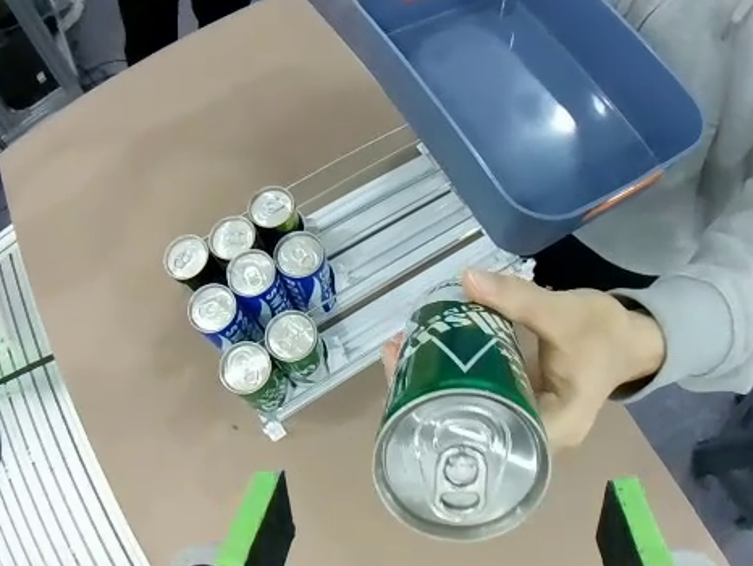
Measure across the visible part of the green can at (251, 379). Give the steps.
True size ≈ 4.5 cm
Edge pixels: (241, 394), (269, 357)
Size in pixels = √((269 - 241)² + (394 - 357)²) = 46 px
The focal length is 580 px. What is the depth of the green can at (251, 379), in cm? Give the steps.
Depth = focal length × true size / size in pixels = 580 × 4.5 / 46 = 56.7 cm
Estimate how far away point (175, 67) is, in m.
0.818
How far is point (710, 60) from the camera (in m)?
0.460
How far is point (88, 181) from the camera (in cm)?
75.0
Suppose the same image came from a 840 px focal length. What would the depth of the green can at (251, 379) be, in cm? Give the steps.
Depth = focal length × true size / size in pixels = 840 × 4.5 / 46 = 82.2 cm
